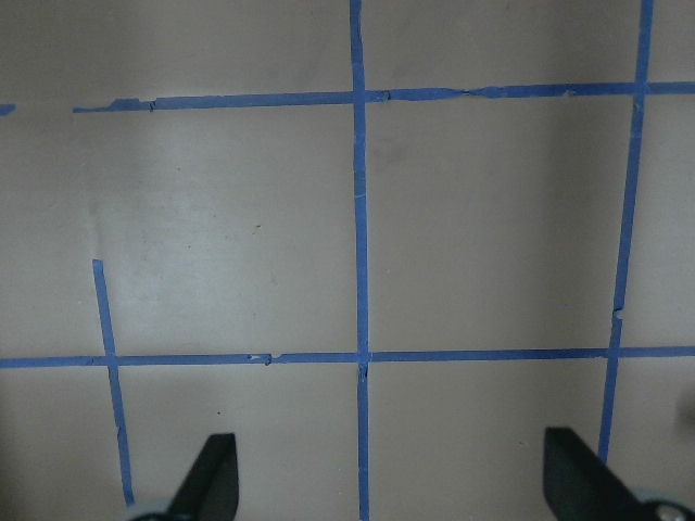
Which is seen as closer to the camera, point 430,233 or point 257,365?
point 430,233

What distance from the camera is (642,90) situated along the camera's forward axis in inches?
16.88

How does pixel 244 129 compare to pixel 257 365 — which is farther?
pixel 257 365

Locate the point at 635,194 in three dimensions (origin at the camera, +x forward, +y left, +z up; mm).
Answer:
(451, -257, 61)

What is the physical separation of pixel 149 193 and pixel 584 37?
40.1cm

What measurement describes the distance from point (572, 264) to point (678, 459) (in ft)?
0.806

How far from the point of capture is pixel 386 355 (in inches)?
19.42

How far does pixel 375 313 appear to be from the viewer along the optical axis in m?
0.483

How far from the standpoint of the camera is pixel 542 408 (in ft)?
1.655

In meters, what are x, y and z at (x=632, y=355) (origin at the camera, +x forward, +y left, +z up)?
(0.489, -0.275, -0.091)

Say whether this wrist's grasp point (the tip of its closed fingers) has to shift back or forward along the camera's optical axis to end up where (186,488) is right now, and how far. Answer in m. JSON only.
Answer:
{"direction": "back", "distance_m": 0.044}

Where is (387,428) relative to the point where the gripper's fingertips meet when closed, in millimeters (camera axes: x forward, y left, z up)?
(352, -27, -111)

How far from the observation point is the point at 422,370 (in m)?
0.497

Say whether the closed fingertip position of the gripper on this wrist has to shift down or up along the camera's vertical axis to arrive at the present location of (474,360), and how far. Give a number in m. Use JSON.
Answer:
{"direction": "down", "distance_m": 0.039}

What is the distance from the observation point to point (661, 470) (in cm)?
52.0

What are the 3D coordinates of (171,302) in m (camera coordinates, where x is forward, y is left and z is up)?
(0.484, 0.171, -0.038)

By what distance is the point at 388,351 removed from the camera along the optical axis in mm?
493

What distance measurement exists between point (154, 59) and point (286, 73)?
0.113 metres

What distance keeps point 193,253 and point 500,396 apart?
32.9 cm

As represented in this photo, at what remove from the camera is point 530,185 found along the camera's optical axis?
1.480ft

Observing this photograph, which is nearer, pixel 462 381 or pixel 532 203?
pixel 532 203

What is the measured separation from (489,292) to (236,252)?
0.241 m

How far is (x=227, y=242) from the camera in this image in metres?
0.470

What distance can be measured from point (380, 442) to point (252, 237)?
246mm

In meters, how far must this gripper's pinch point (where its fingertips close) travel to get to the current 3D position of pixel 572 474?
0.056
